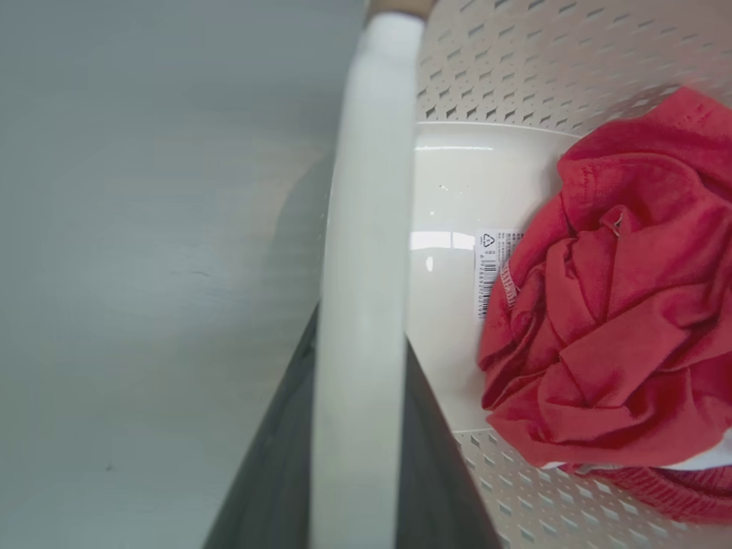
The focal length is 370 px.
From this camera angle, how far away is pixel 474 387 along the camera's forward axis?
0.722ft

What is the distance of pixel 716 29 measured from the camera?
14.7 centimetres

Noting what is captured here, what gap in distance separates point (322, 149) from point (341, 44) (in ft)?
0.211

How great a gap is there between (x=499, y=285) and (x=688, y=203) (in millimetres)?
95

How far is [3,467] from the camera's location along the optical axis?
17.5cm

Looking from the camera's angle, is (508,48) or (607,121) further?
(607,121)

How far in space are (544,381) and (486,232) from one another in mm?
92

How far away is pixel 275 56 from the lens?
218 mm

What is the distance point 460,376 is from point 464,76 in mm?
158

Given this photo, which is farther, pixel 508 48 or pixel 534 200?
pixel 534 200

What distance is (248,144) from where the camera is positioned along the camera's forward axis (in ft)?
0.703

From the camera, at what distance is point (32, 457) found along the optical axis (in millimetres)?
179

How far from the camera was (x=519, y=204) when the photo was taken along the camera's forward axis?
229mm

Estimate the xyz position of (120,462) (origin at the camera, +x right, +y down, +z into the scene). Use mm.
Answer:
(-136, 105, 192)

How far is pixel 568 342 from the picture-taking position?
7.35 inches

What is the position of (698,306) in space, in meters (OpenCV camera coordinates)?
(0.148, 0.014, 0.164)

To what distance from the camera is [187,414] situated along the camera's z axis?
0.204 meters

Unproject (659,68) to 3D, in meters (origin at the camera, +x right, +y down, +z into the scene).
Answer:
(0.135, -0.095, 0.172)

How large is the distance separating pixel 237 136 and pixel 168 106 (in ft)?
0.130

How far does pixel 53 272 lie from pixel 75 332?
0.034 meters
